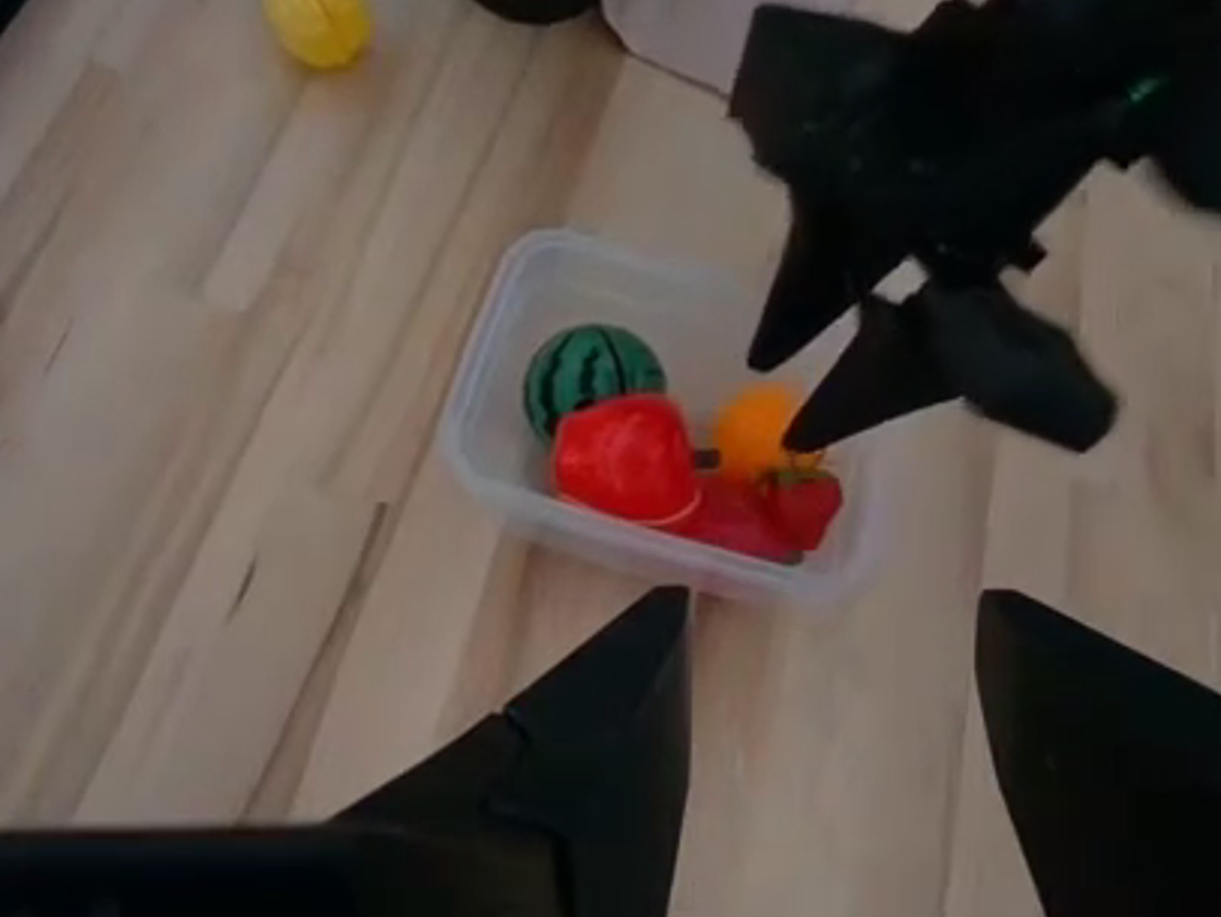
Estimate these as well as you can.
- Find the depth of the red fruit at (618, 455).
- It's about 37.2 centimetres away.
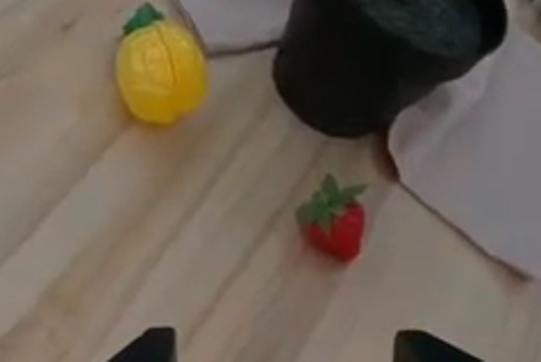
- Find the depth of the yellow fruit at (157, 58).
- It's about 38.2 centimetres away.
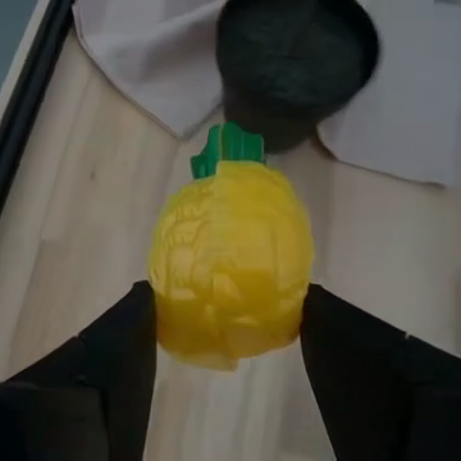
- Find the depth of the yellow toy fruit at (232, 250).
- It's about 9.3 centimetres away.
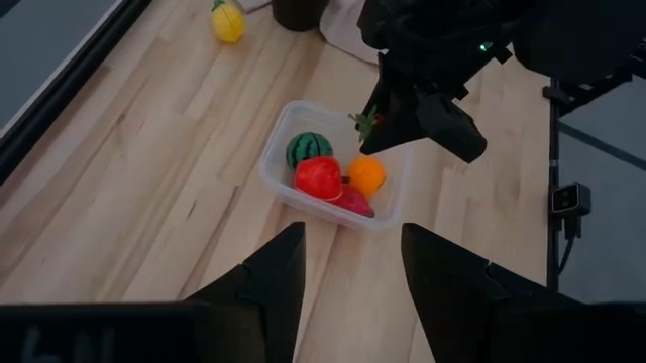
- Find the depth of the watermelon at (308, 146).
- It's about 41.0 centimetres away.
